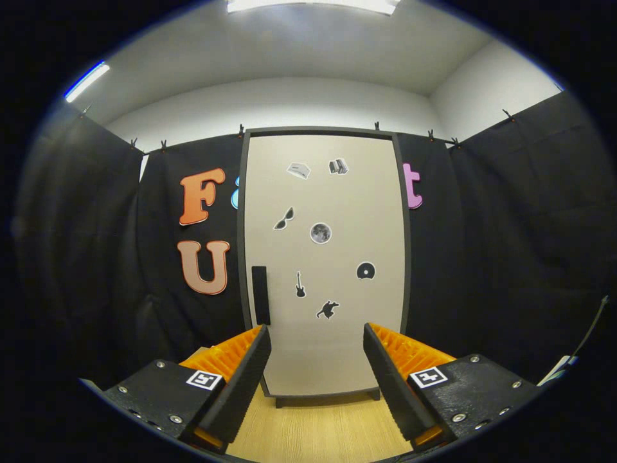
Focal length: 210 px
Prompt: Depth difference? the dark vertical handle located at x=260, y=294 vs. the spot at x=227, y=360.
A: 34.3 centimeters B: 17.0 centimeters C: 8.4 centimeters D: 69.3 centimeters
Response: A

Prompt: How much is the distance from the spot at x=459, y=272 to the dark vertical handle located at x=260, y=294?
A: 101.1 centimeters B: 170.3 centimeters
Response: A

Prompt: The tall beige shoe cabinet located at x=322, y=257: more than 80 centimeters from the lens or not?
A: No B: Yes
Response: A

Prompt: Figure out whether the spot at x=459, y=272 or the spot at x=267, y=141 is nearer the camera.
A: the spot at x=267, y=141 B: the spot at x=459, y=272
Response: A

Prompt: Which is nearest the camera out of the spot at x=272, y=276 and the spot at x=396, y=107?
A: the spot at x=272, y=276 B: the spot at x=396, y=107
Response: A

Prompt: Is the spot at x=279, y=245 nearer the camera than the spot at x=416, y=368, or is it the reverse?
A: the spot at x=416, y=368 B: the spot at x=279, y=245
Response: A

